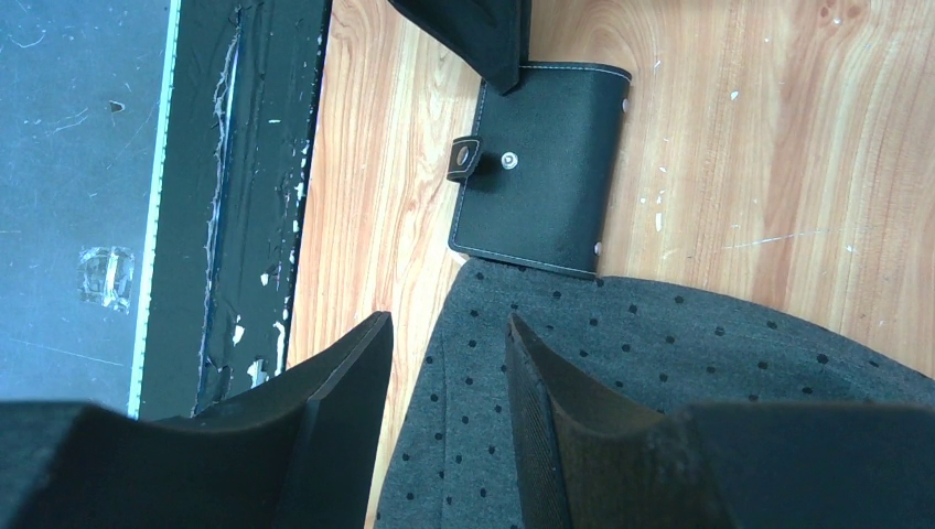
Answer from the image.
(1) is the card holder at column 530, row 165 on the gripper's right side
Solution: Yes
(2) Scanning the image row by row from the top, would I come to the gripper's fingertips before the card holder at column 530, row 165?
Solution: No
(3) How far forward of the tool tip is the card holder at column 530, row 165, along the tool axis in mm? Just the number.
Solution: 111
